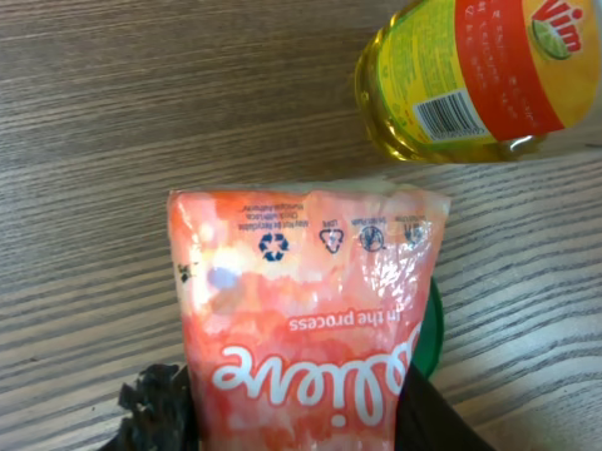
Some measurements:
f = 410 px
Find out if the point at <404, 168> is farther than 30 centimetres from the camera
nope
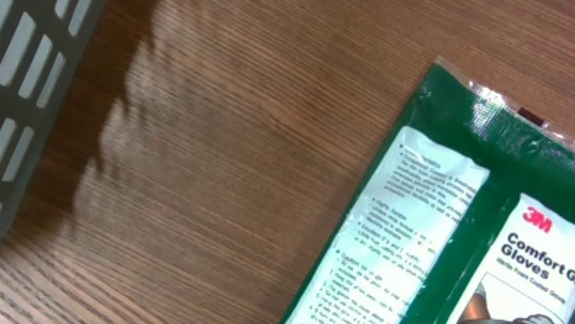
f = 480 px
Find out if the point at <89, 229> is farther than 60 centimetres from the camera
nope
